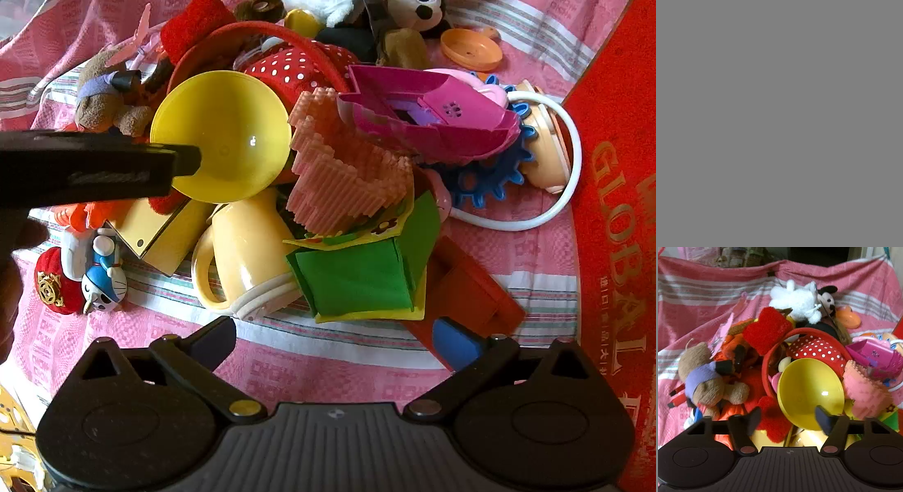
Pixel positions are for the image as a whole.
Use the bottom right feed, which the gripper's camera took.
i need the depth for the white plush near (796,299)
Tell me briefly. 30.1 cm.
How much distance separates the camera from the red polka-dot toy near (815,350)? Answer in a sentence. I'd say 21.0 cm.
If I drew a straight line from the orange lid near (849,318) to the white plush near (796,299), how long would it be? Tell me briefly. Just about 23.5 cm.
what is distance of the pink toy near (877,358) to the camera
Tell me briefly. Depth: 24.4 cm.
